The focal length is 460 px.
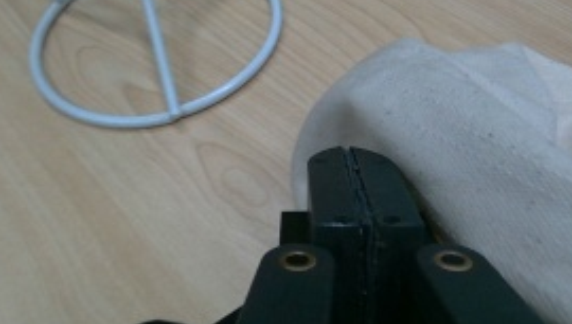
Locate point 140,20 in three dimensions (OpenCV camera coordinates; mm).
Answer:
(-81, -80, 261)

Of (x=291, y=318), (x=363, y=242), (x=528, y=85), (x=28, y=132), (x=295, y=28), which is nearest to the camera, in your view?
(x=291, y=318)

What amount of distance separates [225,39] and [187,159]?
0.251 ft

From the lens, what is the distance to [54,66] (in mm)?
246

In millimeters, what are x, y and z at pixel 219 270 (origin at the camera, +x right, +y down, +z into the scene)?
(-25, 42, 179)

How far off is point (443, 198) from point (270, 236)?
9.9 cm

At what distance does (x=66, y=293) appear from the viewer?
0.589 ft

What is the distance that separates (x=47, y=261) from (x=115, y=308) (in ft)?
0.12

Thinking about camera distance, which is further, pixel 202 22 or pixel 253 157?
pixel 202 22

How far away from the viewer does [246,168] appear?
202 millimetres

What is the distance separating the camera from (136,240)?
189 mm

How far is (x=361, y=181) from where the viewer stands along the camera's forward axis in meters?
0.10

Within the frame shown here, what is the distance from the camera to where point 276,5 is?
0.822 feet

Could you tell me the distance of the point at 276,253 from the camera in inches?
2.99

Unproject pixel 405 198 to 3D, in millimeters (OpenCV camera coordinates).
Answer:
(24, 7, 89)

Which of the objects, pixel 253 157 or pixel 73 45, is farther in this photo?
pixel 73 45

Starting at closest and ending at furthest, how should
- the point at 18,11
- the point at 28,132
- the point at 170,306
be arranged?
the point at 170,306, the point at 28,132, the point at 18,11

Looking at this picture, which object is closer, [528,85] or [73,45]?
[528,85]

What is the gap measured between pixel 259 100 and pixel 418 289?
0.536 feet

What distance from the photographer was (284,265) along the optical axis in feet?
0.24

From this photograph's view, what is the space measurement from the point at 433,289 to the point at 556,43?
0.697 ft

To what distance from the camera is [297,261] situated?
76mm

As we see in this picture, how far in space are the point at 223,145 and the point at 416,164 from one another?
121 millimetres
